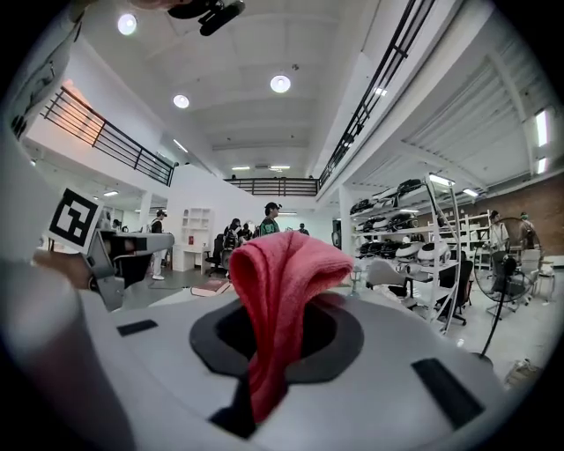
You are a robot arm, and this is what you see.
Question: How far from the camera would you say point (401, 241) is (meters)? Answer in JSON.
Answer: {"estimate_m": 1.57}

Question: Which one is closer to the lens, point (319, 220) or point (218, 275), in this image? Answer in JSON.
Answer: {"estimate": "point (218, 275)"}

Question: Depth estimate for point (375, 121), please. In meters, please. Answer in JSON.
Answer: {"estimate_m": 1.38}

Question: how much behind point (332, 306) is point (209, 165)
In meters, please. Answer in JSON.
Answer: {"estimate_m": 5.76}

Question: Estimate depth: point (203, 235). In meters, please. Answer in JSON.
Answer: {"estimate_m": 3.61}

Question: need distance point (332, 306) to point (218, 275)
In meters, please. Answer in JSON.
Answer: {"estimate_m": 3.76}

